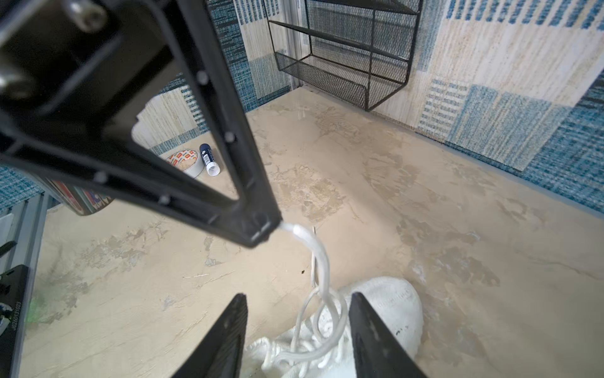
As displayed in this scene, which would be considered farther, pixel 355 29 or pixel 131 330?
pixel 355 29

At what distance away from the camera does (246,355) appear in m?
0.19

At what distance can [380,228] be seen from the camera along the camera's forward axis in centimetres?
32.9

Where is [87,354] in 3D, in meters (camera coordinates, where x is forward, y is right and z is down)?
(0.266, -0.264, 0.198)

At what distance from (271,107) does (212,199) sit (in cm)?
61.7

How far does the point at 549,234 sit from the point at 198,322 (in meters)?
0.48

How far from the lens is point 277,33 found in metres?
0.65

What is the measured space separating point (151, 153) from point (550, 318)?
0.39m

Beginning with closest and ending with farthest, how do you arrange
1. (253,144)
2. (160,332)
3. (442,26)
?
1. (253,144)
2. (160,332)
3. (442,26)

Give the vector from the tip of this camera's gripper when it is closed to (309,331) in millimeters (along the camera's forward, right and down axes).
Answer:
(125, 12, 89)

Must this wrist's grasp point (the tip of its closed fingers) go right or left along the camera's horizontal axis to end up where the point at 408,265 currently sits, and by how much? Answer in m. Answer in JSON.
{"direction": "right", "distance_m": 0.149}

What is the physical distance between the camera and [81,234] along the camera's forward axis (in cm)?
40.0

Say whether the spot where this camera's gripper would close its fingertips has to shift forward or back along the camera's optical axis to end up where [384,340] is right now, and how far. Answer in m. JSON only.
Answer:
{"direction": "back", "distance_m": 0.027}

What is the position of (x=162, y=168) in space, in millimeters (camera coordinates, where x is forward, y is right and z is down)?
(74, -48, -6)

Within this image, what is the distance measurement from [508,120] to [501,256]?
8.89 inches

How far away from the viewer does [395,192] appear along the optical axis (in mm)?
370

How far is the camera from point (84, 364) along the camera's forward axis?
26.0 cm

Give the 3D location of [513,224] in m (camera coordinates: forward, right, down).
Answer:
(0.306, 0.309, 0.052)

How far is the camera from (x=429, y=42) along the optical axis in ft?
1.32

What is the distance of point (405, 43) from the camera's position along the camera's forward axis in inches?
15.96

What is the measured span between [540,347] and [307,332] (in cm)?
23.9

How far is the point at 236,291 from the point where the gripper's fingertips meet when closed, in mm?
234

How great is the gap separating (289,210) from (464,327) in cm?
26.5

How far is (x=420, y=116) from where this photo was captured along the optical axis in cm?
47.8

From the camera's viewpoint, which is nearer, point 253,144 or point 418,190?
point 253,144

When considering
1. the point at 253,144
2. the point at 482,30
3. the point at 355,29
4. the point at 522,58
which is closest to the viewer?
the point at 253,144

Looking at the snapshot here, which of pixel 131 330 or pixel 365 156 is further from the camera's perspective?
pixel 365 156
